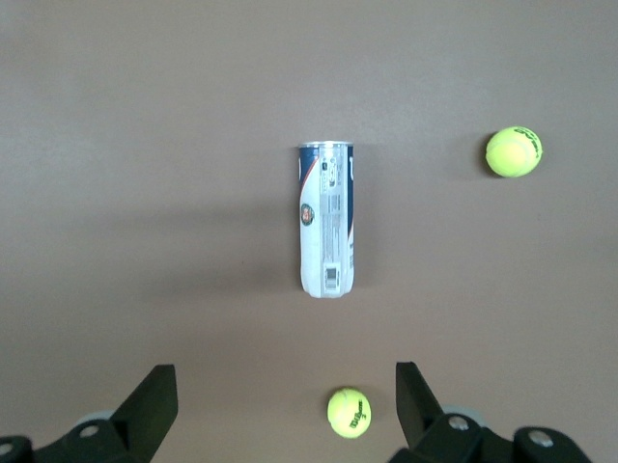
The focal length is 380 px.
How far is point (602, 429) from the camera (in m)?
0.61
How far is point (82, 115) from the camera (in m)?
0.53
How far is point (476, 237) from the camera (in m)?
0.56
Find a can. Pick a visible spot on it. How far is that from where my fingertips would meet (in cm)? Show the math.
Where the fingertips would meet: at (286, 368), depth ~ 16.4 cm
Can: at (324, 161), depth ~ 47.5 cm
Ahead = object depth - fingertip depth = 47.5 - 16.4 = 31.1 cm
Right of the fingertips ~ 2.8 cm
Down from the fingertips ~ -15.1 cm
Straight-line distance = sqrt(ahead**2 + right**2 + down**2) = sqrt(31.1**2 + 2.8**2 + (-15.1)**2) = 34.7 cm
